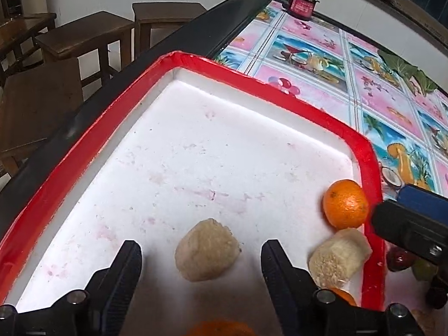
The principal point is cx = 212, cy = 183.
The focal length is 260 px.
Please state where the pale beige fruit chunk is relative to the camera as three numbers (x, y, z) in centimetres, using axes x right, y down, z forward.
[0.3, 3.8, 12.3]

